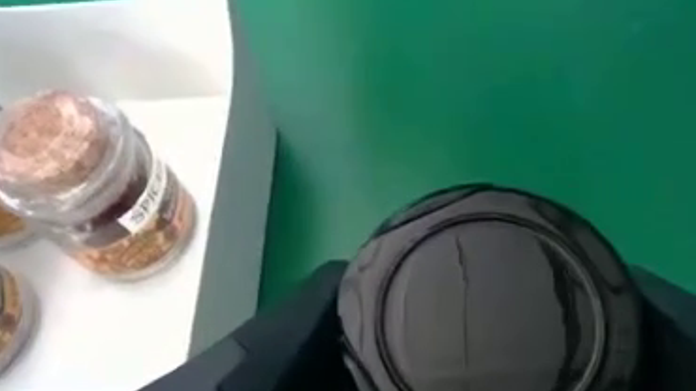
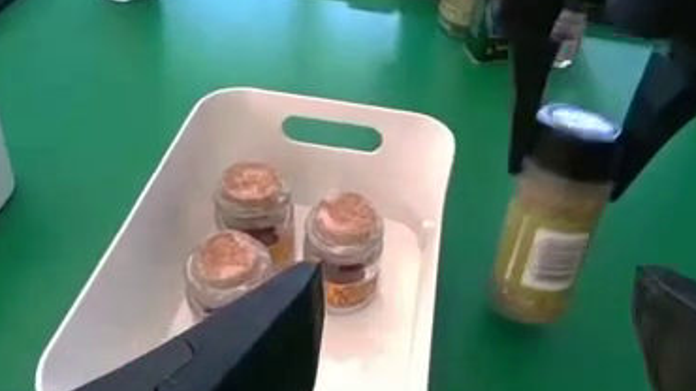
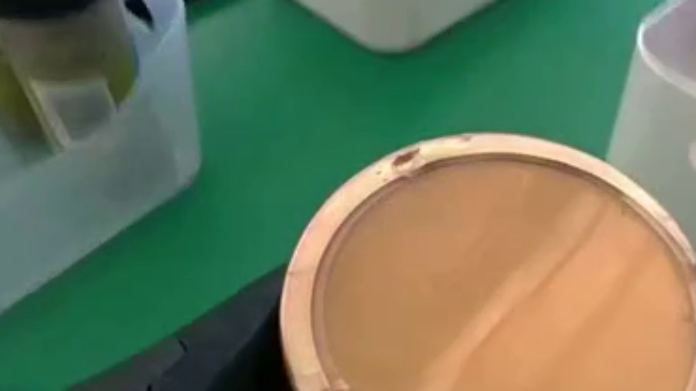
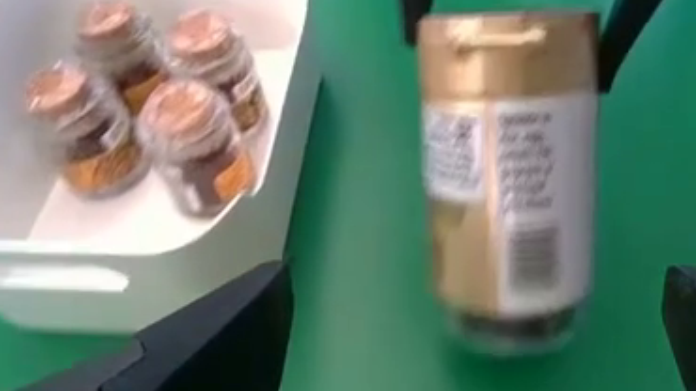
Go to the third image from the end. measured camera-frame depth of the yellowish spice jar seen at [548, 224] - 273 millimeters
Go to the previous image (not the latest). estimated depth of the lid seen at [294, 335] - 78 millimeters
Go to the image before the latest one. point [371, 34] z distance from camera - 340 millimeters
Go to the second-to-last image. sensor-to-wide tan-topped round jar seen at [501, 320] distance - 77 millimeters
